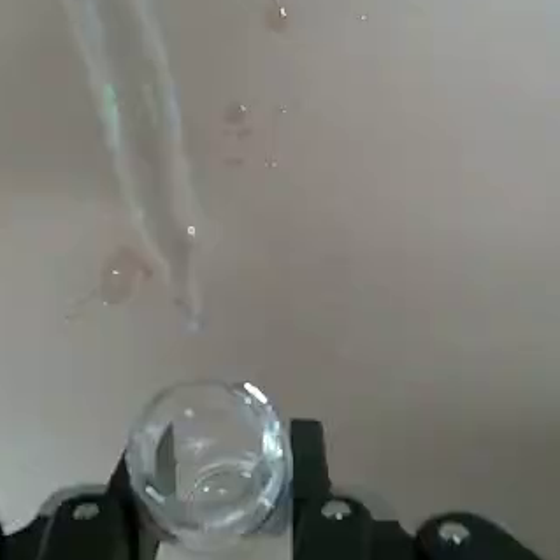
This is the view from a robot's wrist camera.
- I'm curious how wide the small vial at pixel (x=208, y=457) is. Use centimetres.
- 3.0 centimetres
